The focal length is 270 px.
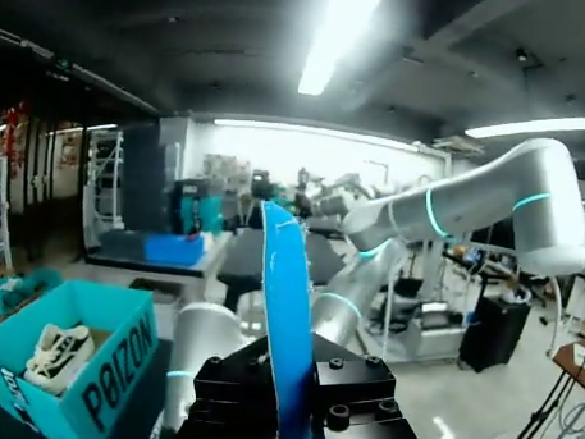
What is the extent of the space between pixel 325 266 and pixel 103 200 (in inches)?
150.65

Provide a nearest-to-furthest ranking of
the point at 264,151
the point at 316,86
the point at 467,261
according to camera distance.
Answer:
the point at 467,261
the point at 316,86
the point at 264,151

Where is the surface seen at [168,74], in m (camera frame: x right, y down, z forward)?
(-1.949, -2.328, 3.525)

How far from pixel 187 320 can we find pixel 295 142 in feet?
15.31

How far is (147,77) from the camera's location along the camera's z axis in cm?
325.0

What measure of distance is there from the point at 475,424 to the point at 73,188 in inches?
214.92

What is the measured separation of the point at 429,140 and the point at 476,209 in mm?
4708

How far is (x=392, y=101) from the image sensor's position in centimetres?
366.9

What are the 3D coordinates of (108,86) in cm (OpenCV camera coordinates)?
(-287.7, -216.1, 314.7)

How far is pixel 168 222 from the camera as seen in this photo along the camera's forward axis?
1660 millimetres

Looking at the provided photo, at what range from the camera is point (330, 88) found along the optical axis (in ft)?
12.25

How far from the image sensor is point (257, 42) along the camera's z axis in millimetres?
2705

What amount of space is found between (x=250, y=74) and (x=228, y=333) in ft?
13.30

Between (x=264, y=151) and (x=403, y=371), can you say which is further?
(x=264, y=151)

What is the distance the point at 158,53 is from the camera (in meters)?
2.82

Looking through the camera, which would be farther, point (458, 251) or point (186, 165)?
point (186, 165)

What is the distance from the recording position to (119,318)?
22.68 inches

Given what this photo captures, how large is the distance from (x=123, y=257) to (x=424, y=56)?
125.96 inches

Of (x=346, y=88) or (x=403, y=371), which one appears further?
(x=346, y=88)

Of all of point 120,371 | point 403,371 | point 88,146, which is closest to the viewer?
point 120,371

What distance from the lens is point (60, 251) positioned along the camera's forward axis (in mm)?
2983

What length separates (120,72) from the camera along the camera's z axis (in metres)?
2.92

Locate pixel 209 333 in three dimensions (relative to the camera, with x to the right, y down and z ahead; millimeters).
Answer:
(-115, 155, 336)
